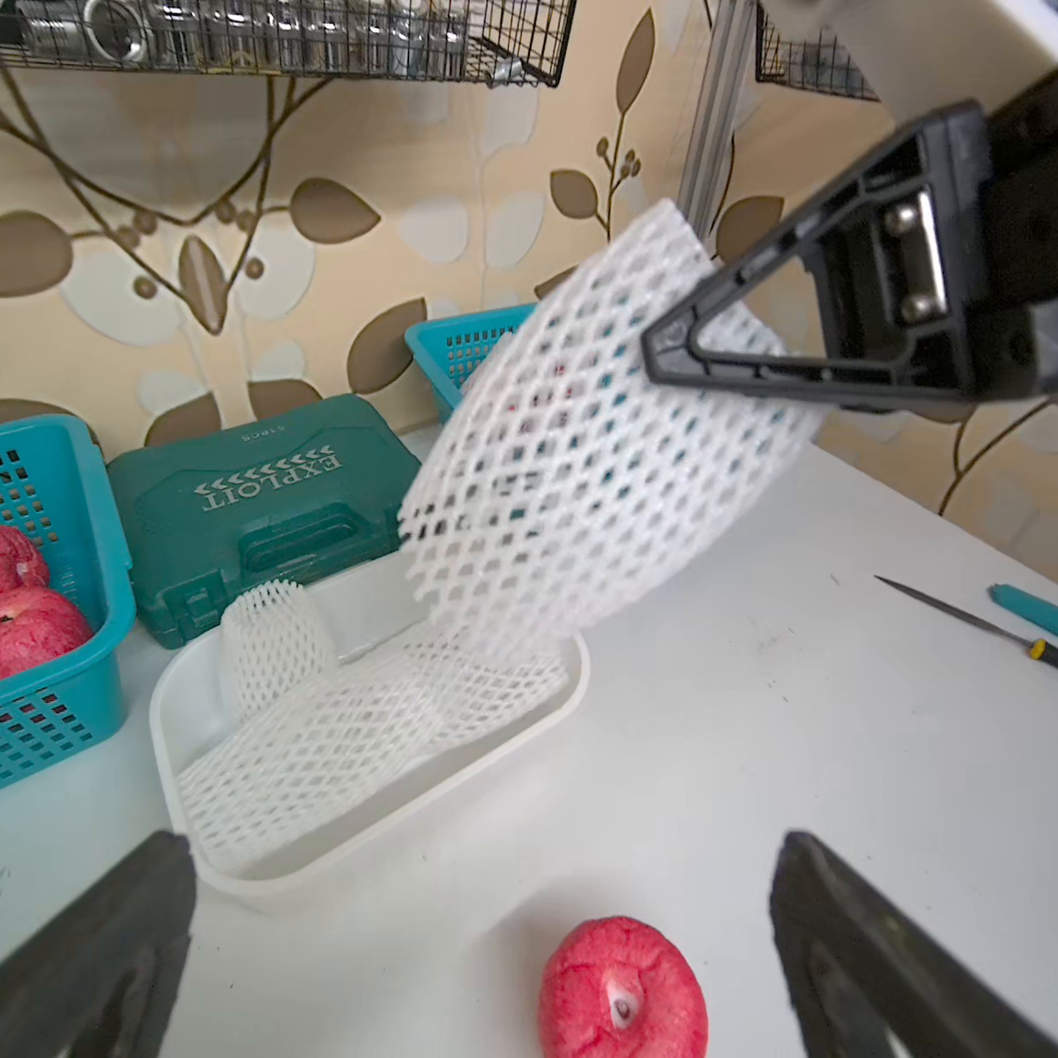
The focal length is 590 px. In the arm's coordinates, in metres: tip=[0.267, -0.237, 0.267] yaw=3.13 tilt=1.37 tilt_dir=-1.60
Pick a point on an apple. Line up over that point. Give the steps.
Apple: pixel (619, 986)
Spot straight below the gripper: below the image
Gap right in the image ≈ 0.071 m
Gap up in the image ≈ 0.044 m
Image right, in the arm's axes = (cos(yaw), sin(yaw)) = (cos(3.13), sin(3.13)) = (-1.000, 0.012)
Image up, in the arm's axes = (-sin(yaw), cos(yaw)) = (-0.012, -1.000)
Move = gap right × image right + gap up × image up = 0.071 × (-1.000, 0.012) + 0.044 × (-0.012, -1.000) = (-0.072, -0.043) m
Goal = tip + move = (0.267, -0.237) + (-0.072, -0.043) = (0.195, -0.280) m
Distance to move = √((-0.072)² + (-0.043)²) = 0.084 m
Lined up already (within 0.02 m)? 0.084 ≥ 0.02, so no
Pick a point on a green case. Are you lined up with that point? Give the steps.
Green case: pixel (266, 501)
Spot straight below the gripper: below the image
Gap right in the image ≈ -0.163 m
Gap up in the image ≈ 0.344 m
Image right, in the arm's axes = (cos(yaw), sin(yaw)) = (cos(3.13), sin(3.13)) = (-1.000, 0.012)
Image up, in the arm's axes = (-sin(yaw), cos(yaw)) = (-0.012, -1.000)
Move = gap right × image right + gap up × image up = -0.163 × (-1.000, 0.012) + 0.344 × (-0.012, -1.000) = (0.159, -0.346) m
Goal = tip + move = (0.267, -0.237) + (0.159, -0.346) = (0.426, -0.583) m
Distance to move = √(0.159² + (-0.346)²) = 0.381 m
Lined up (within 0.02 m)? 0.381 ≥ 0.02, so no
